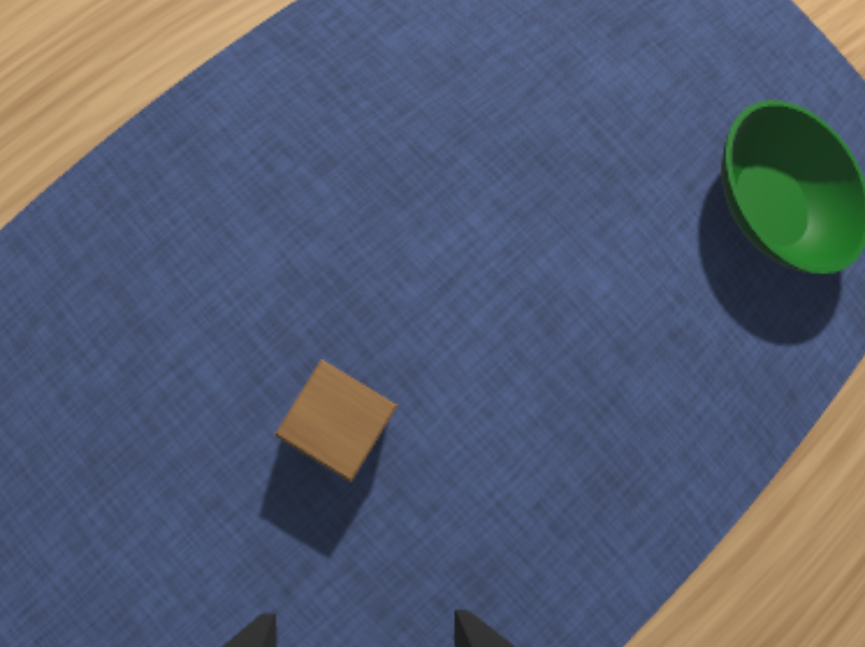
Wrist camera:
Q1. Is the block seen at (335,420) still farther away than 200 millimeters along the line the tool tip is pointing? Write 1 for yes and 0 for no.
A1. 0

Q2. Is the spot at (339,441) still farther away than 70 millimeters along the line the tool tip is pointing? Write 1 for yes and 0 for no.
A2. 1

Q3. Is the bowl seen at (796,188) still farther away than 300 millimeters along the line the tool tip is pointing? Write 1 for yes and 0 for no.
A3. 0

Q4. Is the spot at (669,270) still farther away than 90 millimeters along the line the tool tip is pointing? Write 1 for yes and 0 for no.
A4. 1

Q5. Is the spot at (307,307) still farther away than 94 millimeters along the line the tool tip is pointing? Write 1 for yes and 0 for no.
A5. 1

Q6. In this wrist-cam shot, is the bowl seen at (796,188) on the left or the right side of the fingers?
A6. In this image, the bowl seen at (796,188) sits on the gripper's right.

